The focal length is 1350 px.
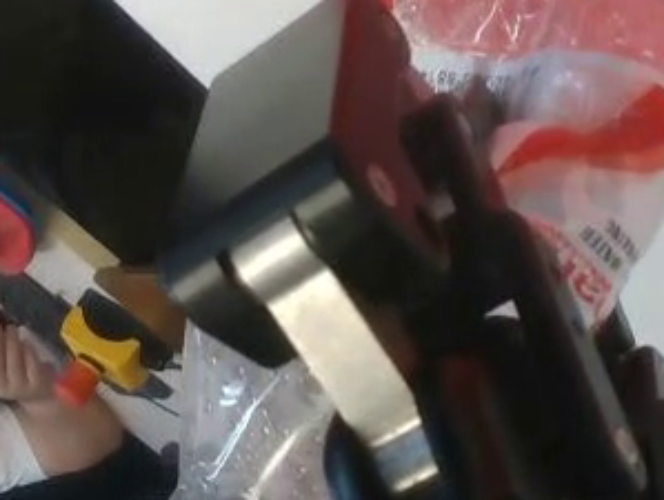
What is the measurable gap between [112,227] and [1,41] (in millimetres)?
365

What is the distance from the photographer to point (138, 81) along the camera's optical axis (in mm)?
1724

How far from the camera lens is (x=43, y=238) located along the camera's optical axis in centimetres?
131.3

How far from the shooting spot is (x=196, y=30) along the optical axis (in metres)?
0.588

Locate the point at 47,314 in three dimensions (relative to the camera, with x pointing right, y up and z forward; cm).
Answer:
(-32.1, -7.3, 152.5)

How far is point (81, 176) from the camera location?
1.708 metres

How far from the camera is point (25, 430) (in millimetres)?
1888

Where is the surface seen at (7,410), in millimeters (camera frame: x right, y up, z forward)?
(-461, -227, 1910)

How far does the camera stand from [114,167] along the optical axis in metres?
1.723

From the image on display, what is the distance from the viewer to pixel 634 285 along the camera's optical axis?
1.810 feet

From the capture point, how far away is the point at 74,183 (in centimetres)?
169.1

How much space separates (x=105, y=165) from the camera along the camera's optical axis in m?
1.720

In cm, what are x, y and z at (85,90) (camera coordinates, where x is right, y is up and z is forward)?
(-30.8, 19.8, 170.8)

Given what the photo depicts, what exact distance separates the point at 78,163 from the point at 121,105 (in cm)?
9.0
